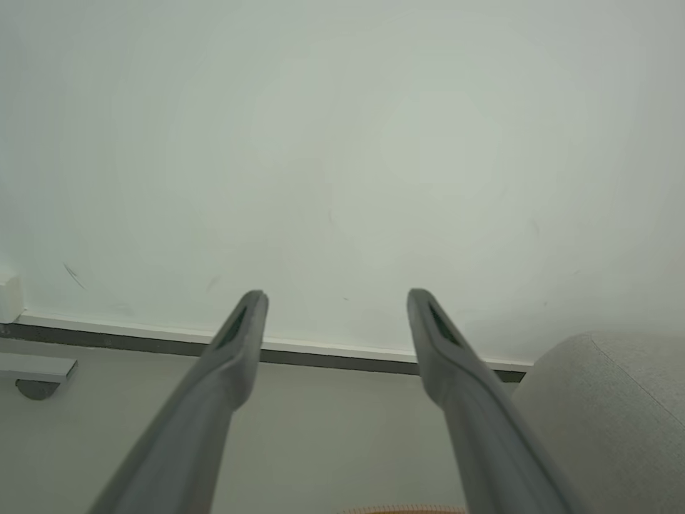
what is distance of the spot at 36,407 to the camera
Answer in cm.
56.4 centimetres
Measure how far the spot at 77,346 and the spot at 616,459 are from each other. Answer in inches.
38.3 inches
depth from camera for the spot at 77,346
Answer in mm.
702 millimetres
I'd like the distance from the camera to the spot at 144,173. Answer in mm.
586 millimetres
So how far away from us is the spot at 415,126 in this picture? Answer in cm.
61.4 centimetres
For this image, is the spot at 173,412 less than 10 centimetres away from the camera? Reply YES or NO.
YES
